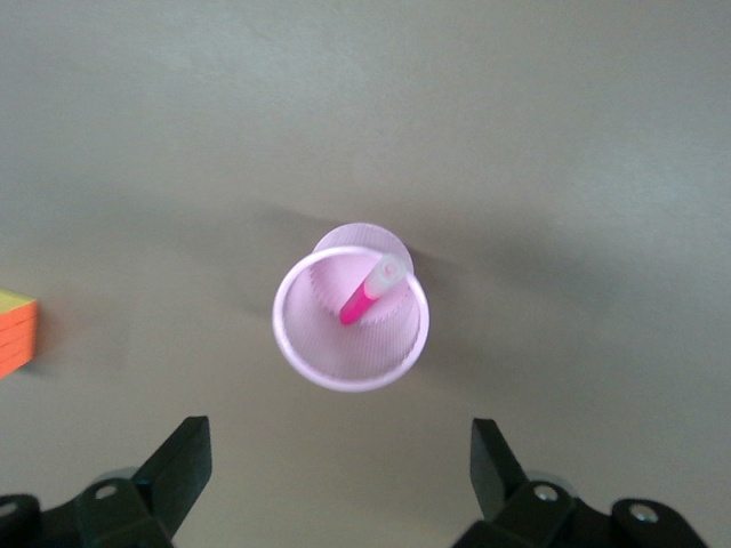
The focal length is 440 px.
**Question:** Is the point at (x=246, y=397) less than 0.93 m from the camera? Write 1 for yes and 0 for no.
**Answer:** 1

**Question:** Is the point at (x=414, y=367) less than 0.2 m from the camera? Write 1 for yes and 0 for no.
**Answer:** 0

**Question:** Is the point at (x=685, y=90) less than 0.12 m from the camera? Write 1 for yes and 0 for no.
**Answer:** 0

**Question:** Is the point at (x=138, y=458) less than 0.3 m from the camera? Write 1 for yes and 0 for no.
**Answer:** 0

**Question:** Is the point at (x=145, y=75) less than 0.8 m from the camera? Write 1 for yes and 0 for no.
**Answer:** 1

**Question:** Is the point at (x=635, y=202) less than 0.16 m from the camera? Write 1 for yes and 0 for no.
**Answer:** 0

